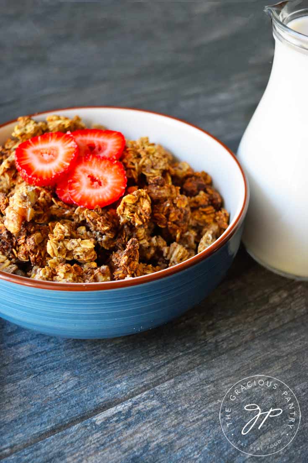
In reality, the strawberry slice with white center at (45, 158) is one inch wide.
The range from the camera to the strawberry slice with white center at (45, 158) is fifteen inches.
